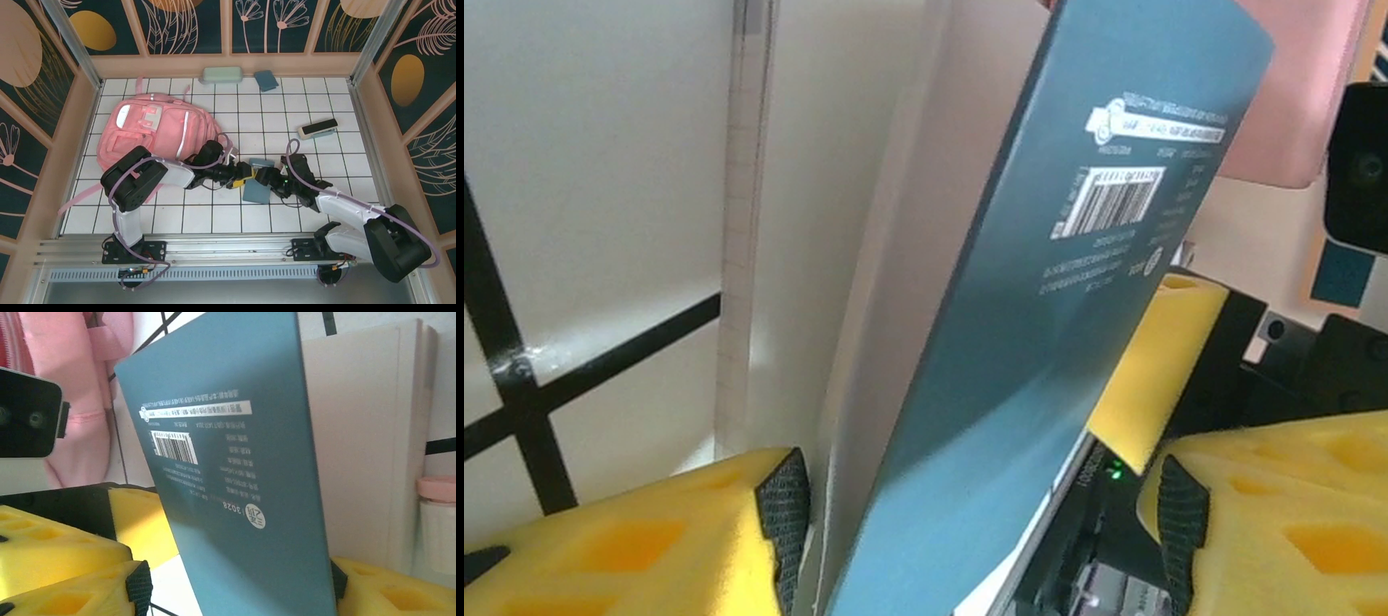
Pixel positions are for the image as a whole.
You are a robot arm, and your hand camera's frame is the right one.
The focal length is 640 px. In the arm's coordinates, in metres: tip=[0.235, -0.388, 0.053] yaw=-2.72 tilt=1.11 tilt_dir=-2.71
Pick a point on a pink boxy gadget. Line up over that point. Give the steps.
Pink boxy gadget: at (1295, 88)
Going straight down, the gripper lands at: (773, 402)
Gap right in the image ≈ 0.101 m
Gap up in the image ≈ 0.041 m
Image right, in the arm's axes = (cos(yaw), sin(yaw)) = (cos(-2.72), sin(-2.72)) = (-0.912, -0.409)
Image up, in the arm's axes = (-sin(yaw), cos(yaw)) = (0.409, -0.912)
Move = gap right × image right + gap up × image up = 0.101 × (-0.912, -0.409) + 0.041 × (0.409, -0.912) = (-0.075, -0.079) m
Goal = tip + move = (0.235, -0.388) + (-0.075, -0.079) = (0.160, -0.467) m
Length of the move = √((-0.075)² + (-0.079)²) = 0.109 m
Lined up already (within 0.02 m)? 0.109 ≥ 0.02, so no
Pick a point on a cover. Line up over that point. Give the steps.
Cover: at (1108, 265)
Going straight down, the gripper lands at: (773, 402)
Gap right in the image ≈ 0.029 m
Gap up in the image ≈ 0.024 m
Image right, in the arm's axes = (cos(yaw), sin(yaw)) = (cos(-2.72), sin(-2.72)) = (-0.912, -0.409)
Image up, in the arm's axes = (-sin(yaw), cos(yaw)) = (0.409, -0.912)
Move = gap right × image right + gap up × image up = 0.029 × (-0.912, -0.409) + 0.024 × (0.409, -0.912) = (-0.017, -0.034) m
Goal = tip + move = (0.235, -0.388) + (-0.017, -0.034) = (0.218, -0.422) m
Length of the move = √((-0.017)² + (-0.034)²) = 0.038 m
Lined up already (within 0.02 m)? 0.038 ≥ 0.02, so no
